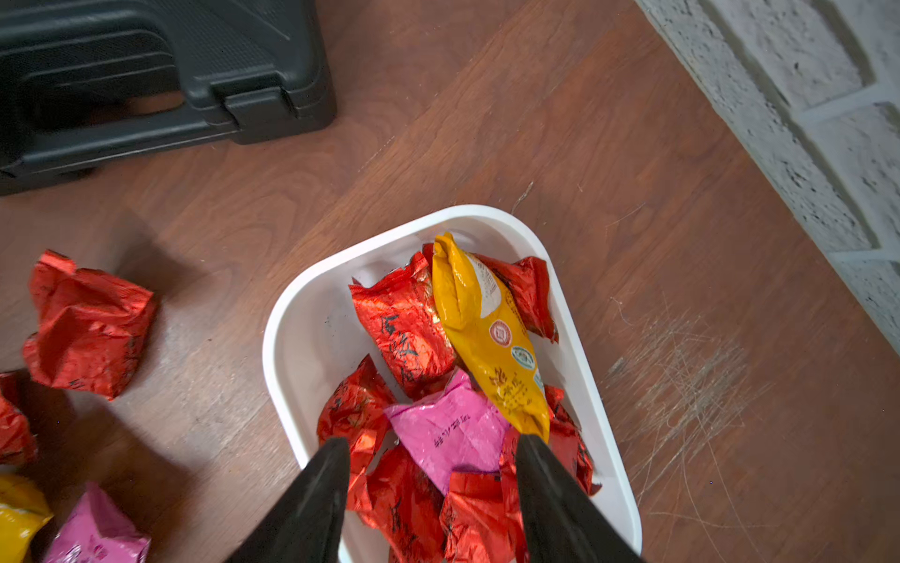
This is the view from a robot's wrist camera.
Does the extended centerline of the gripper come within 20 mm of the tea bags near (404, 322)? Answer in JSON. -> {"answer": false}
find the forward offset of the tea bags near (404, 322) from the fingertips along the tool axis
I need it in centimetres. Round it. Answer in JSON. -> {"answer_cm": 10}
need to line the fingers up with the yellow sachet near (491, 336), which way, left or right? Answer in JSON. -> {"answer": "right"}
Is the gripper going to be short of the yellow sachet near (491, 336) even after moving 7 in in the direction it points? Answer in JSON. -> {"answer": false}
